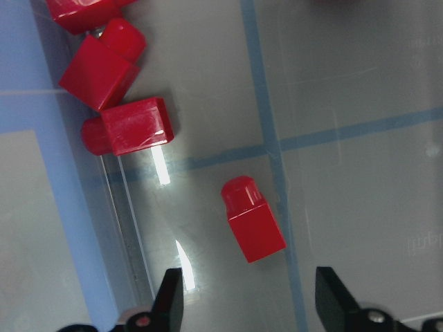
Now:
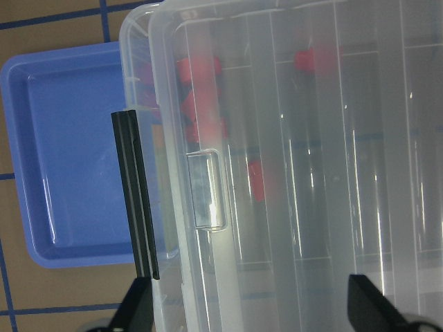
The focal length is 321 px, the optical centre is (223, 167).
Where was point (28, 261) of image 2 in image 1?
out of view
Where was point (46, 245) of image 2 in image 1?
out of view
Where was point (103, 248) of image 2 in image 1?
out of view
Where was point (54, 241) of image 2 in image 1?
out of view
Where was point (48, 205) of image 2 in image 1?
out of view
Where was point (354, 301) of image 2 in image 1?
on the gripper
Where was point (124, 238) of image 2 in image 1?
out of view
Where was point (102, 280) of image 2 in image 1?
out of view
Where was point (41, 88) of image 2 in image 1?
out of view
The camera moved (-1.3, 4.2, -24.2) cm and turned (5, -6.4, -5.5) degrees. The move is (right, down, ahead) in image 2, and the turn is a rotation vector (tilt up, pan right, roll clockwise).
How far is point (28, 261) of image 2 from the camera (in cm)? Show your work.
In image 1: out of view, so can't triangulate
Estimated depth ≈ 53.4 cm
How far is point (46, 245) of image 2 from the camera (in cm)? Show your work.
In image 1: out of view, so can't triangulate
Estimated depth ≈ 51.8 cm
